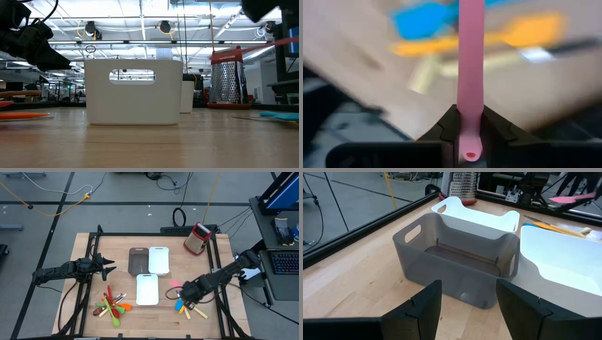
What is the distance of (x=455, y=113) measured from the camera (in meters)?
0.09

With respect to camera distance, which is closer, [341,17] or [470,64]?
[470,64]

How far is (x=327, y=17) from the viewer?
0.672ft

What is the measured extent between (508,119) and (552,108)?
0.240ft

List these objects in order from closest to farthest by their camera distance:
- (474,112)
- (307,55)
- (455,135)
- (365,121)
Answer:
(455,135)
(474,112)
(307,55)
(365,121)

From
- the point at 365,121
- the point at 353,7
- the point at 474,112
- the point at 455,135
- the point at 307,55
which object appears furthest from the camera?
the point at 365,121

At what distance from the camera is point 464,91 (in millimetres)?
91

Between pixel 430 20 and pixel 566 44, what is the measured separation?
18.1 cm

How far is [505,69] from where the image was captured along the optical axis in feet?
0.73

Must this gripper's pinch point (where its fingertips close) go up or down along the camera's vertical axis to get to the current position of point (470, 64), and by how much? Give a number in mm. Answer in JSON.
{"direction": "up", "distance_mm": 31}

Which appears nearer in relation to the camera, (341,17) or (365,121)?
(341,17)

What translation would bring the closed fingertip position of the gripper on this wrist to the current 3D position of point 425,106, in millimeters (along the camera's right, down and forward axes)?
(-59, 20, 162)

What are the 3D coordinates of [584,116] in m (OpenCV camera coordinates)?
(0.209, 0.049, 0.236)

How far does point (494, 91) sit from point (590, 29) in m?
0.14

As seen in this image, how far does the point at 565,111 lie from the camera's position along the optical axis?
0.25 meters

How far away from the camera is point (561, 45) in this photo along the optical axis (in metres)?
0.20

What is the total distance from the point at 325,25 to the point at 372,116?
0.549 ft

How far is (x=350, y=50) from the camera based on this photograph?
0.742 feet

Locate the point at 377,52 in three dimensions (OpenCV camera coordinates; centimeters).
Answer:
(-11.3, -4.8, 22.4)

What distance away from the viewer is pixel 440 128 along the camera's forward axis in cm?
7.0

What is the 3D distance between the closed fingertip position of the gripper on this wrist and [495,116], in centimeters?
2.8

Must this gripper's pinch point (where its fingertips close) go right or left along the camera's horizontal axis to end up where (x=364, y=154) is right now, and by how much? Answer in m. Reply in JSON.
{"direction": "left", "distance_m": 0.031}

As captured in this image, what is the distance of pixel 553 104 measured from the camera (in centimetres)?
24.7

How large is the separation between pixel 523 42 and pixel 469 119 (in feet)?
0.52

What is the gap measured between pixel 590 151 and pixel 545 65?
21.1 centimetres

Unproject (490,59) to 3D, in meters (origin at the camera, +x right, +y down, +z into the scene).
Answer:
(0.054, -0.037, 0.216)

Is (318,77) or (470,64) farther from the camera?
(318,77)
